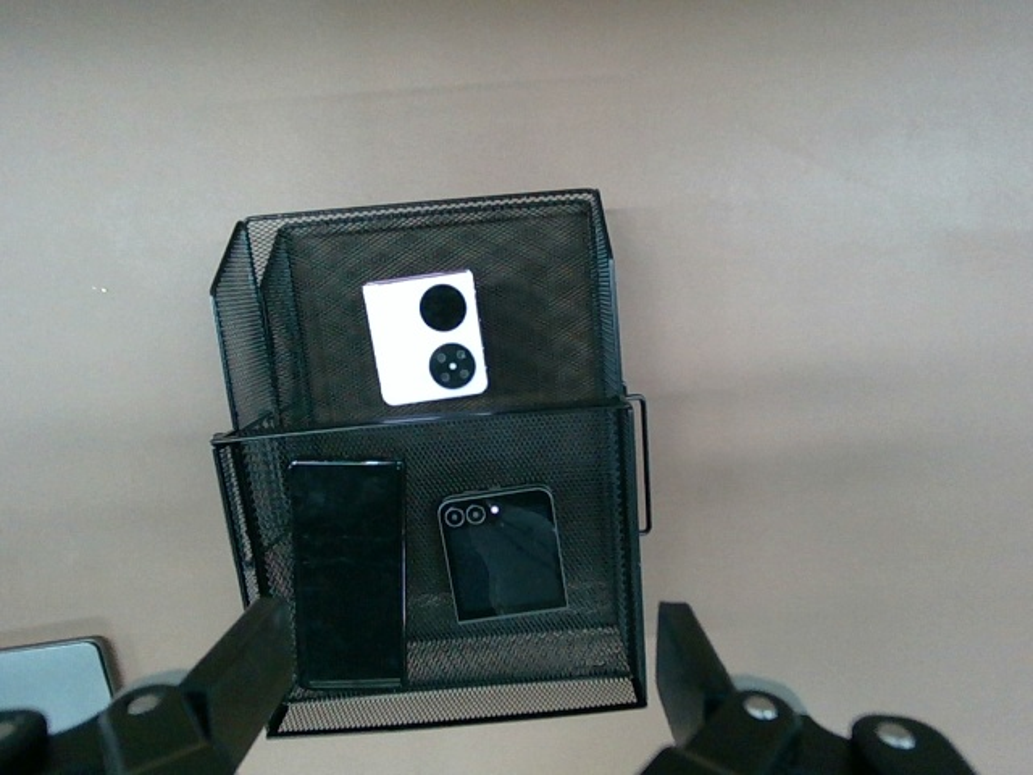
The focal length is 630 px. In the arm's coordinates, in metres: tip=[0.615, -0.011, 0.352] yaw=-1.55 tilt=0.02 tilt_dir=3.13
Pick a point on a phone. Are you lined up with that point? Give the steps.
Phone: pixel (346, 501)
Where the gripper would land: (503, 403)
Offset right in the image ≈ -0.096 m
Offset up in the image ≈ -0.038 m
Image right, in the arm's axes = (cos(yaw), sin(yaw)) = (cos(-1.55), sin(-1.55)) = (0.021, -1.000)
Image up, in the arm's axes = (-sin(yaw), cos(yaw)) = (1.000, 0.021)
Move = offset right × image right + offset up × image up = -0.096 × (0.021, -1.000) + (-0.038) × (1.000, 0.021) = (-0.040, 0.095) m
New position = tip + move = (0.615, -0.011) + (-0.040, 0.095) = (0.575, 0.084) m
Distance to move = √((-0.040)² + 0.095²) = 0.103 m
Lined up (within 0.02 m)? 0.103 ≥ 0.02, so no
